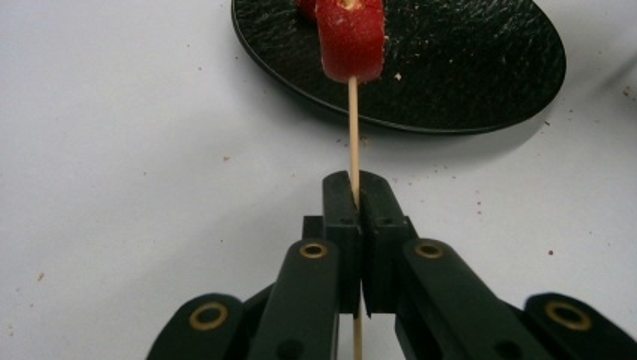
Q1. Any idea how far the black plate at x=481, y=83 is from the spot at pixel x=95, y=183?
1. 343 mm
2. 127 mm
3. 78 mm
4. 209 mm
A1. 4

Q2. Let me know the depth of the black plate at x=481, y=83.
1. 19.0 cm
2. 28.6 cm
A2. 1

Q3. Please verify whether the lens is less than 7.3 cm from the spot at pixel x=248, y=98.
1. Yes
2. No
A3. 2

